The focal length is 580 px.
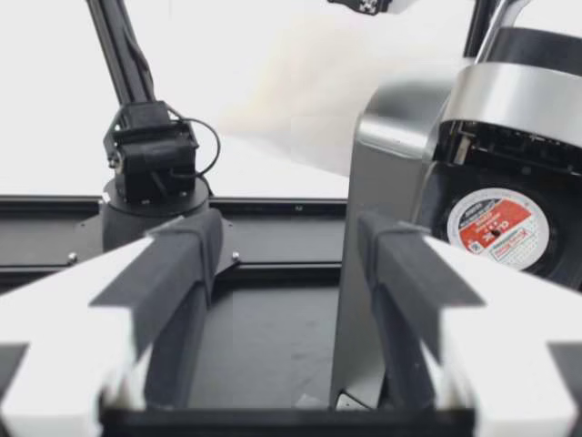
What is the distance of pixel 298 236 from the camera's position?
81.6cm

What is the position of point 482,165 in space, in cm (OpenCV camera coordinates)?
(10.6, -3.4, 31.8)

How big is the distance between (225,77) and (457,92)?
0.77 metres

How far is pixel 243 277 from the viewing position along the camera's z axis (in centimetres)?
71.6

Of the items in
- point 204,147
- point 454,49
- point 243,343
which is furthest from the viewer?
point 204,147

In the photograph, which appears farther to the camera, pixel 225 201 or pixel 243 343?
pixel 225 201

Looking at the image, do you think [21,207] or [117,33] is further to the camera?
[21,207]

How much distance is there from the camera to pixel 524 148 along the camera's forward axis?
308mm

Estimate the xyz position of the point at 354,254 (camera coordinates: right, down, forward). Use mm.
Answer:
(52, 22, 453)

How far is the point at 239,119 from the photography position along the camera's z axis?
41.77 inches

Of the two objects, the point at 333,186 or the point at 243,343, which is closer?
the point at 243,343

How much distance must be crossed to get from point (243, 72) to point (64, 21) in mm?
295

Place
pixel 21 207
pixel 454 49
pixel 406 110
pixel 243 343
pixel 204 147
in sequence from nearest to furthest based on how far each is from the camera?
pixel 406 110
pixel 243 343
pixel 21 207
pixel 454 49
pixel 204 147

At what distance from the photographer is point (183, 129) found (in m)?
0.67

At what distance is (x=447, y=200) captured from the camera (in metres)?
0.32

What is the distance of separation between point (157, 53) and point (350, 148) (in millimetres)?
378

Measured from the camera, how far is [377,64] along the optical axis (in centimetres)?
94.0

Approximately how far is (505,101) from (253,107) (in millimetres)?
793

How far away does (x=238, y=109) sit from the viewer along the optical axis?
3.446 feet

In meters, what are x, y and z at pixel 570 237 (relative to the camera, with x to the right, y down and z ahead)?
(0.144, 0.005, 0.296)

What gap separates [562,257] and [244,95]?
806 millimetres

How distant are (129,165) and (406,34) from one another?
0.51 m

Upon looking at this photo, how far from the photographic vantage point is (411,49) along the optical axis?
0.92 meters
